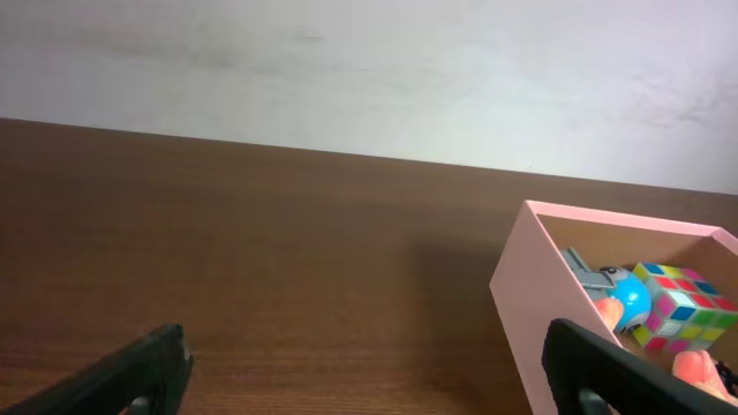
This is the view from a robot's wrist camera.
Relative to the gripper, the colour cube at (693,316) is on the right.
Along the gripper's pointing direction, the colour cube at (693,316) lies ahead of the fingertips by 172mm.
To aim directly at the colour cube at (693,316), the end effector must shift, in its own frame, down.
